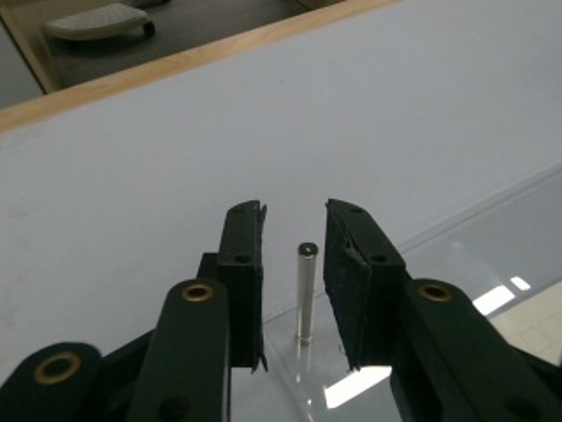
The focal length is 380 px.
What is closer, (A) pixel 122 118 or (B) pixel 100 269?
(B) pixel 100 269

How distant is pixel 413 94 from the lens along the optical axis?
276 mm

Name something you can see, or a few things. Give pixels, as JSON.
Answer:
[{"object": "upright metal pin", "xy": [306, 291]}]

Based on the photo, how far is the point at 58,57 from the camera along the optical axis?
1.549m

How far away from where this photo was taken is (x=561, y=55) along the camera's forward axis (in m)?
0.299

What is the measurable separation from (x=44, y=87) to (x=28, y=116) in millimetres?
1059

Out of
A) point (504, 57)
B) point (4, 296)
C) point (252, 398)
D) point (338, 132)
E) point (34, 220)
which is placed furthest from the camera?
point (504, 57)

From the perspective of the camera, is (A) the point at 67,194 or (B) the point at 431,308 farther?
(A) the point at 67,194

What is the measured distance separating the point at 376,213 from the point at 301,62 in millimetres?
160

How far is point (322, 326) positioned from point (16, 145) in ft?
0.802

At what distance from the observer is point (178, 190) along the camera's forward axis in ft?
0.737

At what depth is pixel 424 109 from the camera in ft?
0.865

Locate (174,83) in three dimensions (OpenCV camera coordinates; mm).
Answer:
(-84, -101, 297)

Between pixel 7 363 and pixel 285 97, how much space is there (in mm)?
229

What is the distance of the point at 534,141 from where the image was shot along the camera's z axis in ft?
0.786

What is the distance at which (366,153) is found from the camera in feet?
0.783

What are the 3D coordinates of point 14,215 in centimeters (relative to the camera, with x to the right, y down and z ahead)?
(-15.9, 0.3, 21.7)

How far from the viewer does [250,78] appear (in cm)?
29.7
